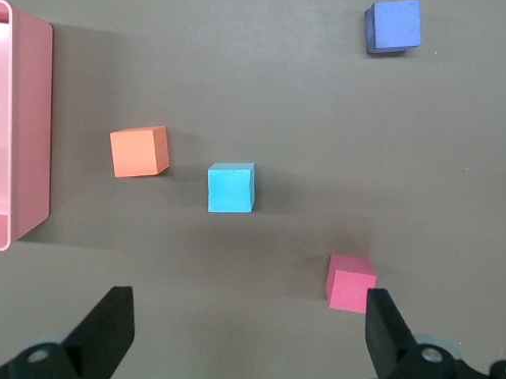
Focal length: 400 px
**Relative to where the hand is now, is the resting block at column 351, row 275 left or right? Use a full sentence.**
Horizontally, the resting block at column 351, row 275 is offset from the gripper to the right.

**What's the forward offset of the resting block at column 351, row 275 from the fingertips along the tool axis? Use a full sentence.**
Depth-wise, along the approach, the resting block at column 351, row 275 lies in front of the fingers by 377 mm.

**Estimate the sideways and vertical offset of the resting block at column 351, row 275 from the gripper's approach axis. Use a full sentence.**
The alignment correction needed for the resting block at column 351, row 275 in the end effector's frame is 114 mm to the right and 150 mm down.

